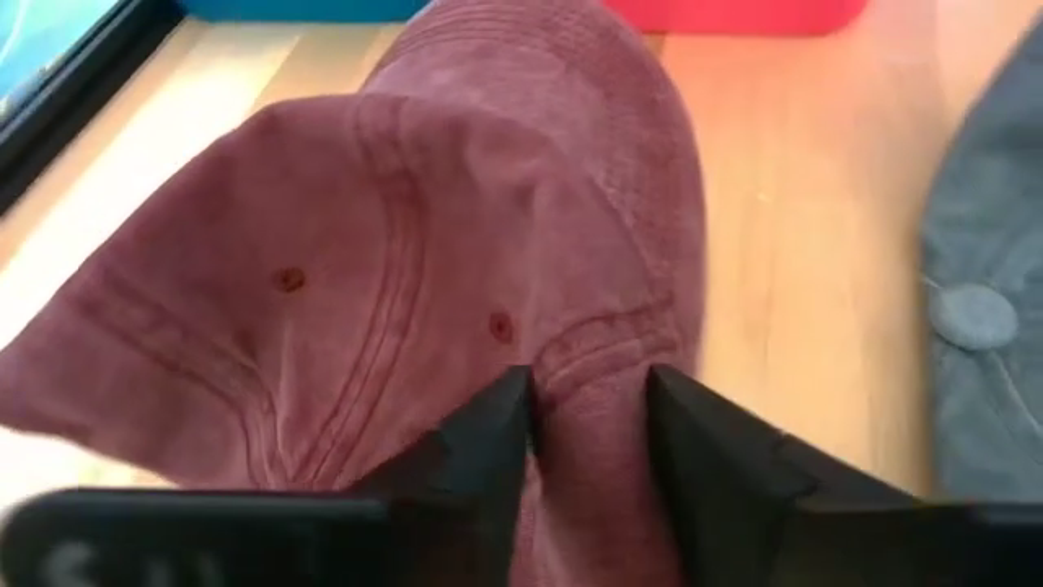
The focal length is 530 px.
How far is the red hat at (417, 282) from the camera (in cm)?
13.6
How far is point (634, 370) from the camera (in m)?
0.101
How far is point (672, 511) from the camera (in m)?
0.088
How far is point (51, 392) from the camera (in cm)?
13.3
